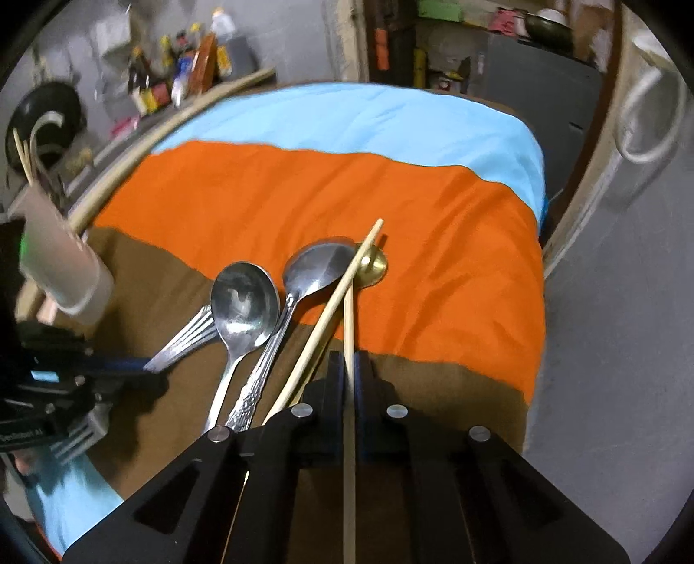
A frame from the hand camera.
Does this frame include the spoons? yep
